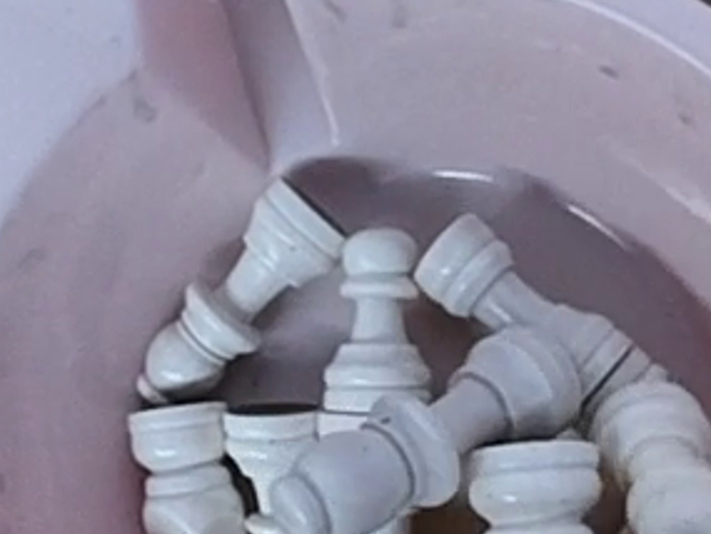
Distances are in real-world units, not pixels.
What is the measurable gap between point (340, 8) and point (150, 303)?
0.181 ft

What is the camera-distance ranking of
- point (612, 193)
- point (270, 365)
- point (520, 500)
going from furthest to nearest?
1. point (270, 365)
2. point (612, 193)
3. point (520, 500)

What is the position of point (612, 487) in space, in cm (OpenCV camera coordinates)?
(3.3, 2.9, 10.4)

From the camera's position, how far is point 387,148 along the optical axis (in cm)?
13.1

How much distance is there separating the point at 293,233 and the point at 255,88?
0.080 ft

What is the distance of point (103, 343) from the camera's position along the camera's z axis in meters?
0.128

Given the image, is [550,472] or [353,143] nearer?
[550,472]

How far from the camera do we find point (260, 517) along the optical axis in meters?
0.126

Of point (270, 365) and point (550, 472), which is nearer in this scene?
point (550, 472)

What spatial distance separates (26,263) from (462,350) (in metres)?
0.065

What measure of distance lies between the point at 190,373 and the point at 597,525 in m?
0.066

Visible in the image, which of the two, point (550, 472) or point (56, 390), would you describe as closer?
point (550, 472)

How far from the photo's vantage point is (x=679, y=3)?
91 mm

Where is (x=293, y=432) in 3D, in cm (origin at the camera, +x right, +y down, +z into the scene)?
(-1.0, 2.4, 12.4)

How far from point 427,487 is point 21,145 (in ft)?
0.233

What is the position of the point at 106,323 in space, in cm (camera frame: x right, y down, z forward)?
(-3.9, 0.9, 12.8)

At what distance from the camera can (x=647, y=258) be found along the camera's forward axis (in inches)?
4.79

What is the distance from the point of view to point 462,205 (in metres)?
0.133

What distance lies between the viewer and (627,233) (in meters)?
0.122

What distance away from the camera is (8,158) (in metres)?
0.113

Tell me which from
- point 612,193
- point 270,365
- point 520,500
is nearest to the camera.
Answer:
point 520,500

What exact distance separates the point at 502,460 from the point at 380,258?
3.6 centimetres

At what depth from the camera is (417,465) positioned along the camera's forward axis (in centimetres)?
10.1
